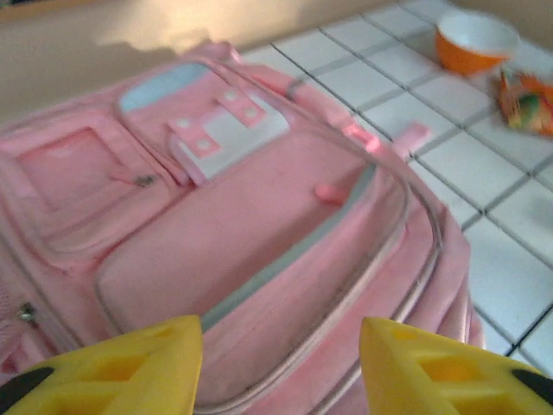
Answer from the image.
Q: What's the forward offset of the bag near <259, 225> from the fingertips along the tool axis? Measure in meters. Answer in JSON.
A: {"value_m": 0.175}
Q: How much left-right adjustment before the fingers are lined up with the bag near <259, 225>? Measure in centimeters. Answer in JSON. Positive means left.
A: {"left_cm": 1.5}
